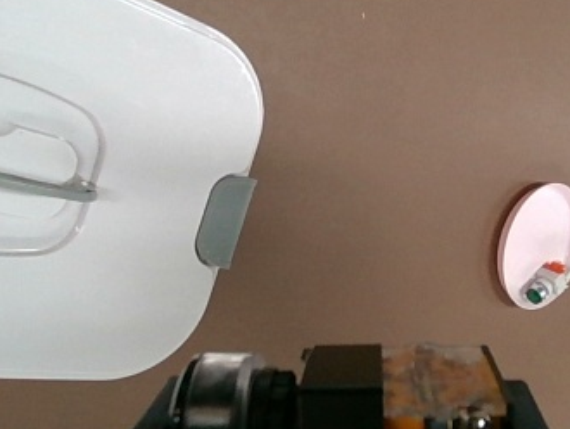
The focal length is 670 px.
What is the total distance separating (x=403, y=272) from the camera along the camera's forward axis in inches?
30.78

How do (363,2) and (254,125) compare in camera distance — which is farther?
(363,2)

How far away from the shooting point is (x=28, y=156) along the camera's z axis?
1.301ft

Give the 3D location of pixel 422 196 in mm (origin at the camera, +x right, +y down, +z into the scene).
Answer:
(161, -21, 771)

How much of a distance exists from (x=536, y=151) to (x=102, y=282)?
2.089 ft

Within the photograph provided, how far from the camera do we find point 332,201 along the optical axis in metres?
0.702

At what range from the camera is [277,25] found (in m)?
0.624

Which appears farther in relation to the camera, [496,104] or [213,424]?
[496,104]

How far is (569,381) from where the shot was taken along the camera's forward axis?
3.391 ft

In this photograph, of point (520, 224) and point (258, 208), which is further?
point (520, 224)

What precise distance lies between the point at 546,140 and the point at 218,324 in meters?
0.513

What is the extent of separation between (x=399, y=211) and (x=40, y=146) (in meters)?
0.449

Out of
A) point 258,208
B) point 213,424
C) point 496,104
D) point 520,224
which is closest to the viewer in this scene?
point 213,424

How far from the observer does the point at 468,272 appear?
2.769ft

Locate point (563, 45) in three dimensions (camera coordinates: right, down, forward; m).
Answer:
(0.377, -0.228, 0.853)

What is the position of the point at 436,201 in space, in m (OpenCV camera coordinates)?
(0.181, -0.015, 0.785)

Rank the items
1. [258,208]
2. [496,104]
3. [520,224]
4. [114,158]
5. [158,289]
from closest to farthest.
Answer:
[114,158] → [158,289] → [258,208] → [496,104] → [520,224]

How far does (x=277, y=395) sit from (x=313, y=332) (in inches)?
23.49

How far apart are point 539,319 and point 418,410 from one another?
90.7cm

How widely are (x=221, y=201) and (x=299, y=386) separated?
332mm

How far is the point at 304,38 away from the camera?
2.109 ft

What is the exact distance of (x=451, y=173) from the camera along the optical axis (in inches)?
31.11

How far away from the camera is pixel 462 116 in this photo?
0.778 meters
